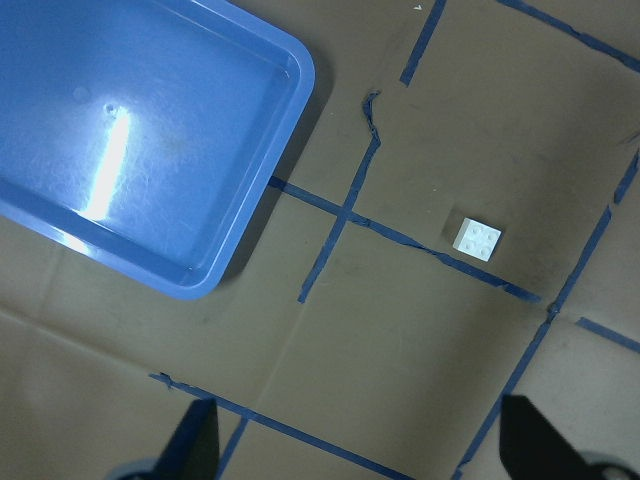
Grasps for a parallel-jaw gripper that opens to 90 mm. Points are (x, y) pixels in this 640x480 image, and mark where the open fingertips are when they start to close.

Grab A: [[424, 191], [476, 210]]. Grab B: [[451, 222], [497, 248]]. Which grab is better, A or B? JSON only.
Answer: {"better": "B", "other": "slips"}

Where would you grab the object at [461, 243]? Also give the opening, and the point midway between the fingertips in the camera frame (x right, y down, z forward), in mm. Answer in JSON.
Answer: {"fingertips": [[448, 227], [498, 247]], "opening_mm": 55, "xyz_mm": [146, 1, 457]}

